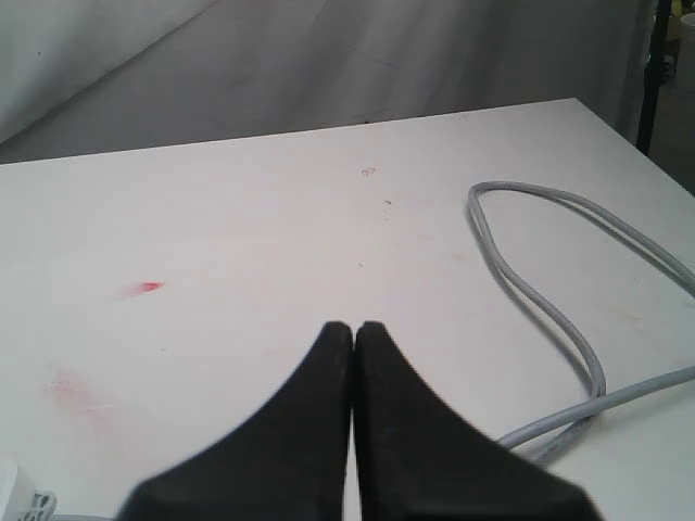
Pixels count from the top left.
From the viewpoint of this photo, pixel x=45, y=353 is thirty-eight centimetres away.
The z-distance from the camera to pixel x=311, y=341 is thirty-seven centimetres.
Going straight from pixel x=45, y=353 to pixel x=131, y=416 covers ten centimetres.
